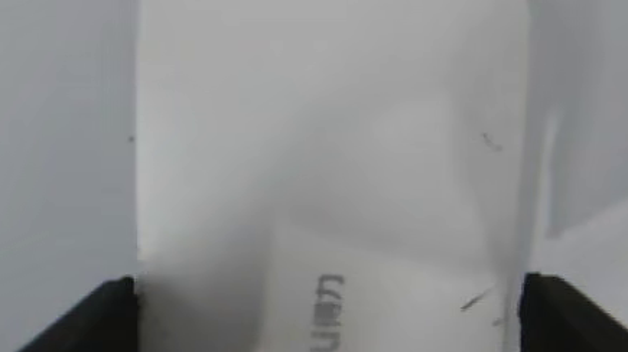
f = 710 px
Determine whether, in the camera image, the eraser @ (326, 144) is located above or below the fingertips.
above
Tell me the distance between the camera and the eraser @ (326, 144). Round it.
4 in
